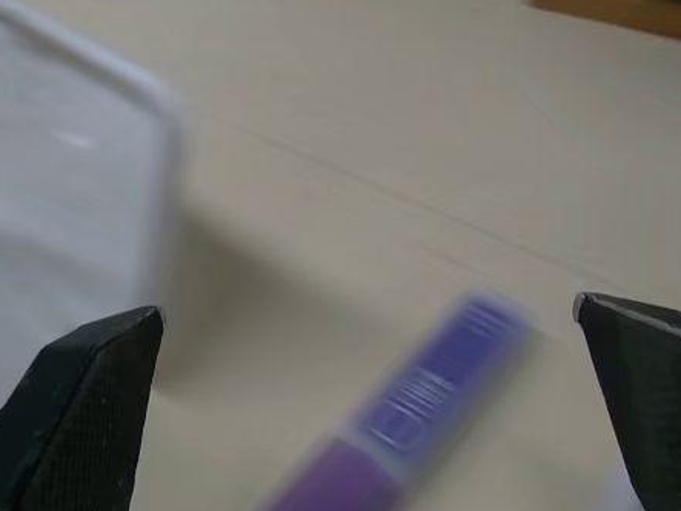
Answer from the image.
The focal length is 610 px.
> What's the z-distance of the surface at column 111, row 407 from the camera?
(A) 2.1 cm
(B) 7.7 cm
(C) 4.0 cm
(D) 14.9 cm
(B) 7.7 cm
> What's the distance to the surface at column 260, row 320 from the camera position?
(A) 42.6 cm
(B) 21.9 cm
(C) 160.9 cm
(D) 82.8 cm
(B) 21.9 cm
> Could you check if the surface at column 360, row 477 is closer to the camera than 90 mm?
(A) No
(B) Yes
(A) No
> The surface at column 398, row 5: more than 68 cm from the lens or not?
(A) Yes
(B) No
(B) No
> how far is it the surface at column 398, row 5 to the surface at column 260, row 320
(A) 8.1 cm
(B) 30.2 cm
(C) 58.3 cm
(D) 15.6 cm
(B) 30.2 cm
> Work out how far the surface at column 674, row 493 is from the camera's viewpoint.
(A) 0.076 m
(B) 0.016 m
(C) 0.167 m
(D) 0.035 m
(A) 0.076 m
